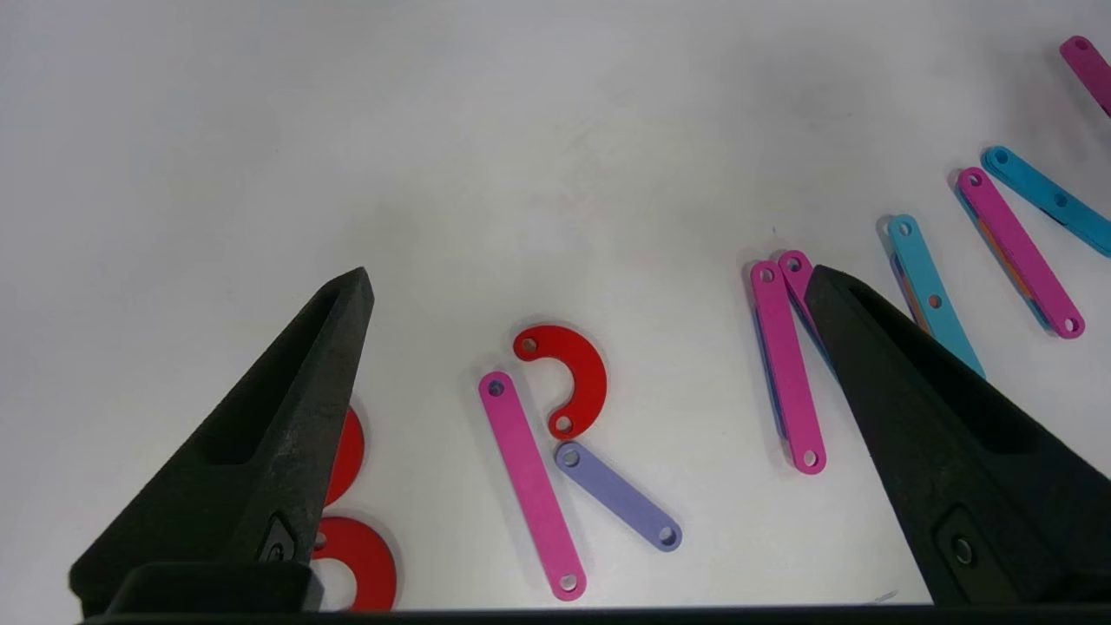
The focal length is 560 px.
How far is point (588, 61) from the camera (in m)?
0.371
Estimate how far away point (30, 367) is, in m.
0.308
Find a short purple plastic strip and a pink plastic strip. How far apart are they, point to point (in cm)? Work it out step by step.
Short purple plastic strip: pixel (642, 515), depth ≈ 32.1 cm
Pink plastic strip: pixel (769, 285), depth ≈ 34.5 cm
Difference across the image ≈ 15.7 cm
Depth difference = 34.5 − 32.1 = 2.4 cm
Distance = √(difference across the image² + depth difference²) = √(15.7² + 2.4²) = 15.9 cm
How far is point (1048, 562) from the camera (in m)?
0.066
